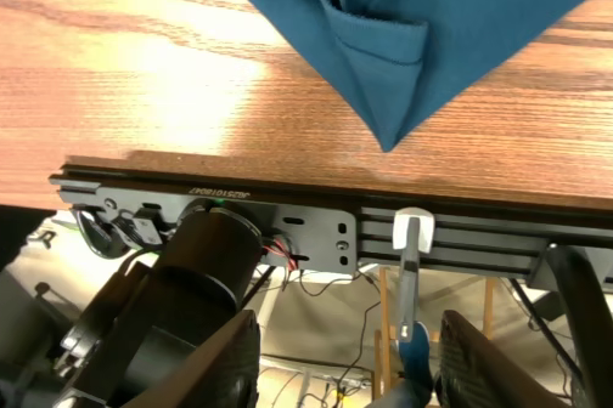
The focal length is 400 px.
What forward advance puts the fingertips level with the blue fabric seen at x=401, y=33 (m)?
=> 0.120 metres
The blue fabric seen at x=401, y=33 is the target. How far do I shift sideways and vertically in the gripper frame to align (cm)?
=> right 2.3 centimetres; up 5.8 centimetres
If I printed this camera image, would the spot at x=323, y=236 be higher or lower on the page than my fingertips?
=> higher
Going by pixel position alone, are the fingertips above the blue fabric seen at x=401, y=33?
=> no
